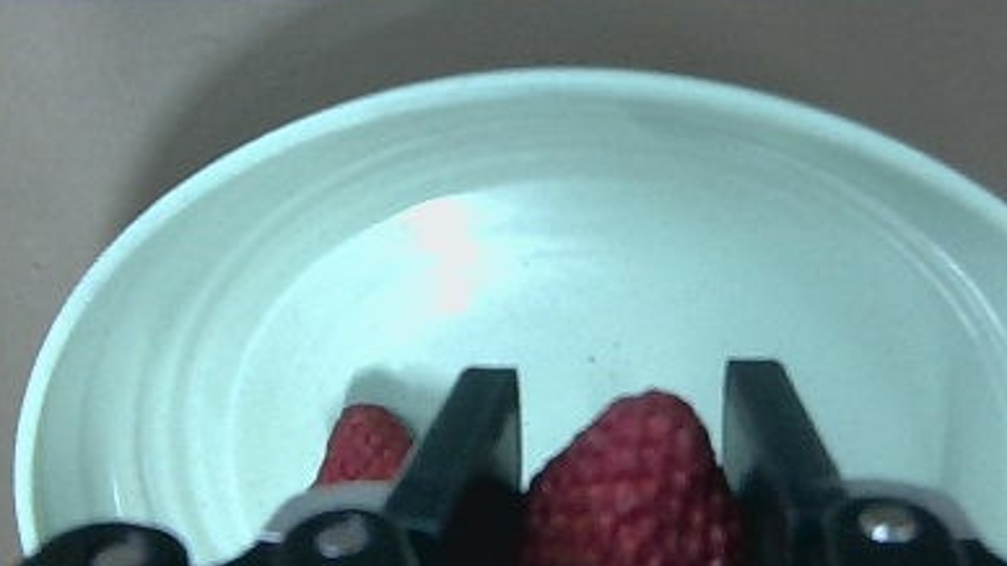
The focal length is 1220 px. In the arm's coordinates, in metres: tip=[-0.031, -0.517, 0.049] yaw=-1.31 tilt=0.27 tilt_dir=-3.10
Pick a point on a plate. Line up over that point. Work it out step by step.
Plate: pixel (598, 229)
Going straight down, the gripper lands at: (616, 429)
Offset right in the image: about -0.004 m
Offset up in the image: about 0.005 m
Image right, in the arm's axes = (cos(yaw), sin(yaw)) = (cos(-1.31), sin(-1.31)) = (0.258, -0.966)
Image up, in the arm's axes = (-sin(yaw), cos(yaw)) = (0.966, 0.258)
Move = offset right * image right + offset up * image up = -0.004 * (0.258, -0.966) + 0.005 * (0.966, 0.258) = (0.004, 0.005) m
Goal = tip + move = (-0.031, -0.517) + (0.004, 0.005) = (-0.027, -0.512) m
Length of the move = sqrt(0.004^2 + 0.005^2) = 0.006 m
Lined up before the move (within 0.02 m)? 0.006 < 0.02, so yes
